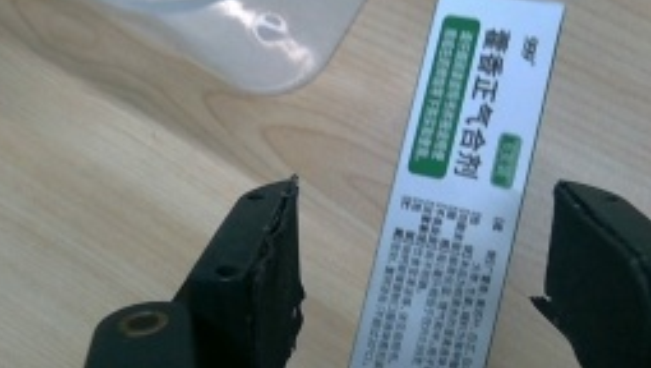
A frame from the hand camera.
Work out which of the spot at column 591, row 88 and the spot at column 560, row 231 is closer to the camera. the spot at column 560, row 231
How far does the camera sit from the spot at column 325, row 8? roughly 8.8 in
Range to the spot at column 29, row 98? roughly 9.5 in
